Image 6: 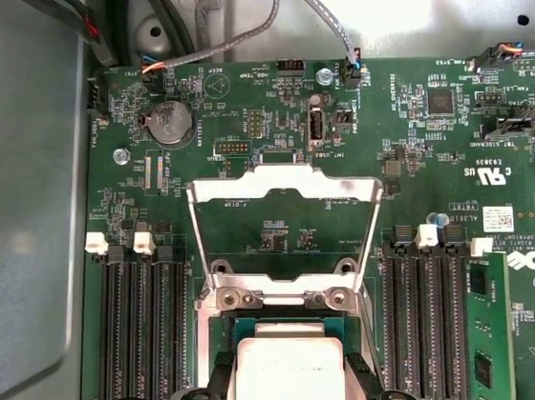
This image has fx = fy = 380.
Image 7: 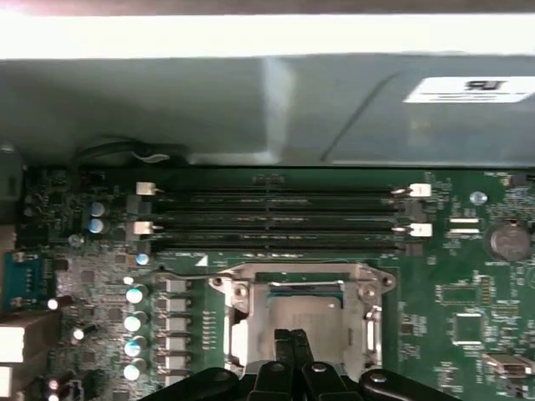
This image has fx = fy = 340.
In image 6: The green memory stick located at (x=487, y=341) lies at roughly 5.6 in from the camera.
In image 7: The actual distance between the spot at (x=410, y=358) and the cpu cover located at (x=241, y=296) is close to 3.9 in.
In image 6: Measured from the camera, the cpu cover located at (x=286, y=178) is 4.6 in away.
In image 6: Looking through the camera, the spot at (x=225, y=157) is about 6.9 in away.
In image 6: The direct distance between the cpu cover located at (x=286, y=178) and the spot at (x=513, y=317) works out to 4.9 in.
